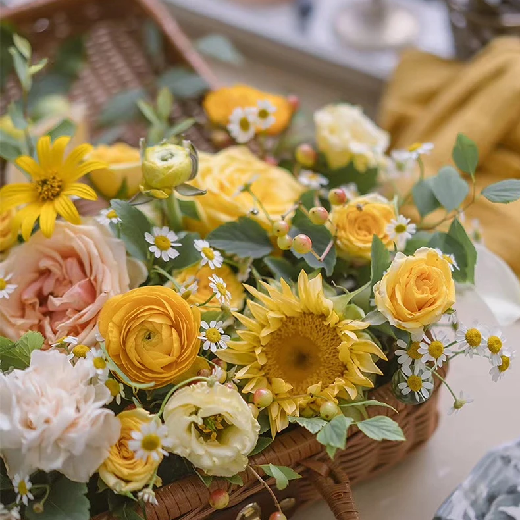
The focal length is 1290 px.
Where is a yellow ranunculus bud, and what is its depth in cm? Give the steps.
Location: (151, 334)
Opposite edges: (109, 299), (190, 368)
Size in pixels = sqrt((190 - 109)^2 + (368 - 299)^2) = 106 px
True size: about 5.9 cm
Depth = focal length * true size / size in pixels = 1290 * 5.9 / 106 = 71.8 cm
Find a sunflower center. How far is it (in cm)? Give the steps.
Location: (304, 353)
Opposite edges: (264, 346), (344, 364)
Size in pixels = sqrt((344 - 264)^2 + (364 - 346)^2) = 82 px
True size: about 4.7 cm
Depth = focal length * true size / size in pixels = 1290 * 4.7 / 82 = 73.9 cm
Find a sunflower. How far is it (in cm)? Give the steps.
Location: (300, 349)
Opposite edges: (237, 316), (371, 383)
Size in pixels = sqrt((371 - 237)^2 + (383 - 316)^2) = 150 px
True size: about 8.6 cm
Depth = focal length * true size / size in pixels = 1290 * 8.6 / 150 = 74.0 cm
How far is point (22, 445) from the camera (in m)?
0.689
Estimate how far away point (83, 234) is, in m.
0.779
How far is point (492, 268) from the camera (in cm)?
82.0
